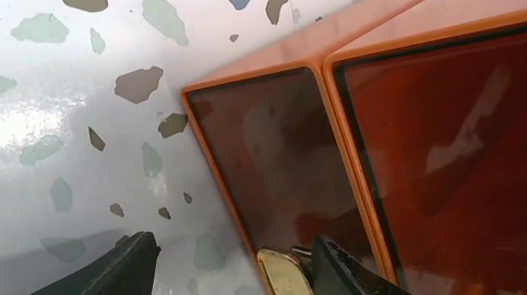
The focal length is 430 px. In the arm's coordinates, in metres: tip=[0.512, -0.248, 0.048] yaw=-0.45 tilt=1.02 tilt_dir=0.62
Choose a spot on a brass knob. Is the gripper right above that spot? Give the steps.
Brass knob: pixel (286, 289)
Spot straight below the gripper: (185, 231)
Error right in the picture ≈ 0.031 m
Error up in the picture ≈ -0.023 m
Picture right, in the arm's axes = (cos(yaw), sin(yaw)) = (cos(-0.45), sin(-0.45)) = (0.900, -0.435)
Picture up, in the arm's axes = (-sin(yaw), cos(yaw)) = (0.435, 0.900)
Move = error right × picture right + error up × picture up = 0.031 × (0.900, -0.435) + (-0.023) × (0.435, 0.900) = (0.018, -0.034) m
Goal = tip + move = (0.512, -0.248) + (0.018, -0.034) = (0.530, -0.282) m
Length of the move = √(0.018² + (-0.034)²) = 0.038 m
Lined up (within 0.02 m)? 0.038 ≥ 0.02, so no
